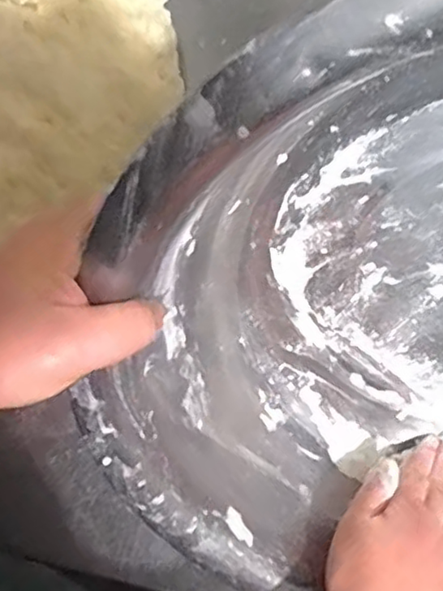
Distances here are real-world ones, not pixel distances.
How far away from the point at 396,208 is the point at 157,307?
5.92 inches

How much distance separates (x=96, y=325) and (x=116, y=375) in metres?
0.049

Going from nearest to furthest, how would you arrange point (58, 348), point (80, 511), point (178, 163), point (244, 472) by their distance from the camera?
point (178, 163)
point (58, 348)
point (244, 472)
point (80, 511)

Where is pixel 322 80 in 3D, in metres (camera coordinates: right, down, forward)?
(0.029, -0.062, 0.175)

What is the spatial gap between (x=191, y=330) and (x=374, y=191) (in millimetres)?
128

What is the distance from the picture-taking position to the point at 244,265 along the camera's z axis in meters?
0.363

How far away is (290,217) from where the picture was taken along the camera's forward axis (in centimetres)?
34.5

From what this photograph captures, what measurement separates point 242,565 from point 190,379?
0.115 m

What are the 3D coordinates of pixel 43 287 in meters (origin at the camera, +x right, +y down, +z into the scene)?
(-0.065, -0.003, 0.236)

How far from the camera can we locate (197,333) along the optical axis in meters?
0.360

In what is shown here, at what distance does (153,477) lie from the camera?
0.328 metres

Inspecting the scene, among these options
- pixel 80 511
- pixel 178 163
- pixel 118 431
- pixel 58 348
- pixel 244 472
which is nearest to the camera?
pixel 178 163

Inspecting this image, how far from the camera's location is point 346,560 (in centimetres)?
35.1

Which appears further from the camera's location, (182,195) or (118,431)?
(118,431)

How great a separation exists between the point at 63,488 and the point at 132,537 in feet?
0.205

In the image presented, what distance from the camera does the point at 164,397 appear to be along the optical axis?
12.77 inches

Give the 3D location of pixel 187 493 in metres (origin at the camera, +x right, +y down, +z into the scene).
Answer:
(-0.017, 0.108, 0.346)

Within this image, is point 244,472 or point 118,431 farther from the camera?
point 244,472

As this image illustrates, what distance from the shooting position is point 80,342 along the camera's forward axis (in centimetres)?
23.8

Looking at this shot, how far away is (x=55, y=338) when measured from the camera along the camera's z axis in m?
0.236

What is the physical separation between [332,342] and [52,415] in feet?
0.721

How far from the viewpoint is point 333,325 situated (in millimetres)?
394

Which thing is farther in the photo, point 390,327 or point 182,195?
point 390,327
